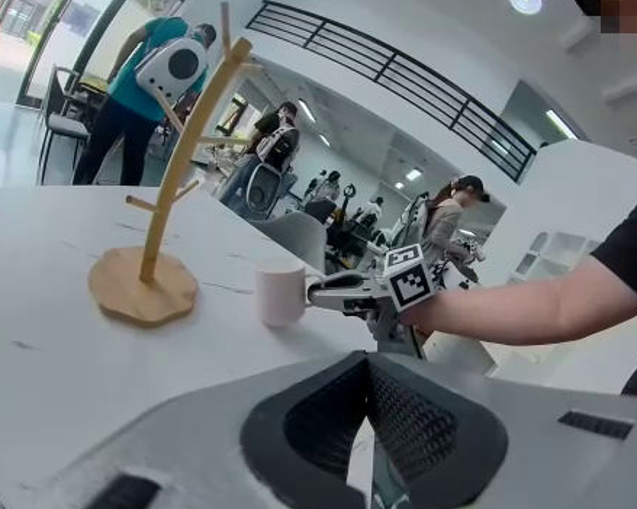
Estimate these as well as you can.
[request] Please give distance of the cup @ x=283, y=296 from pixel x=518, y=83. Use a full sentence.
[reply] The actual distance between the cup @ x=283, y=296 and pixel x=518, y=83 is close to 482.8 centimeters.
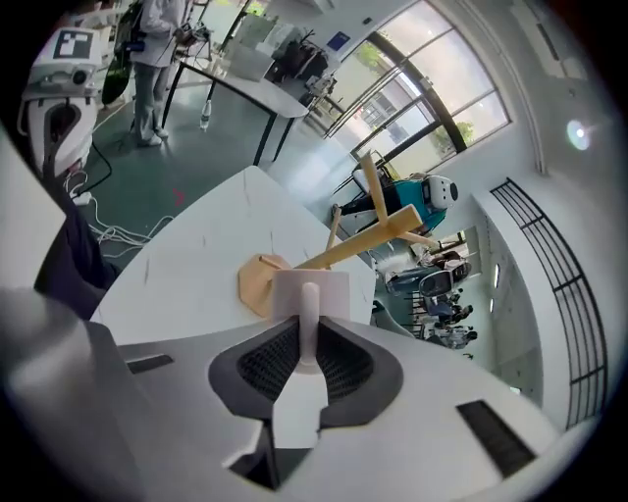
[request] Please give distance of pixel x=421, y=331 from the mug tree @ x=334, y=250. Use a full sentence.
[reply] The actual distance between pixel x=421, y=331 and the mug tree @ x=334, y=250 is close to 250.6 centimeters.
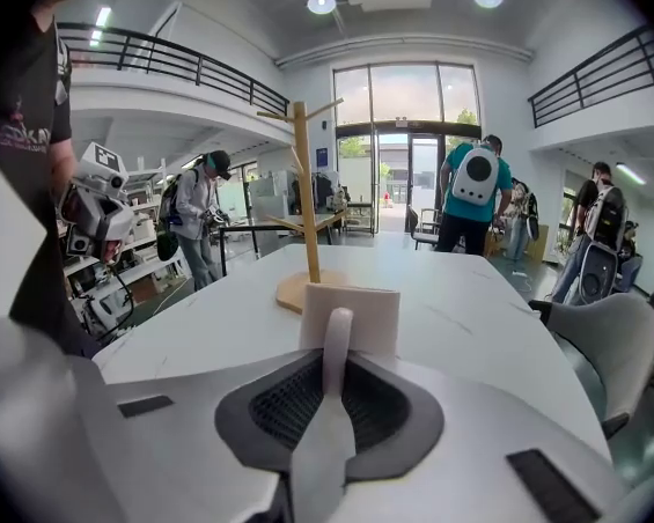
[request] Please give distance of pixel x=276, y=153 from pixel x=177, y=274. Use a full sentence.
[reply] The actual distance between pixel x=276, y=153 and pixel x=177, y=274 is close to 364.2 centimeters.
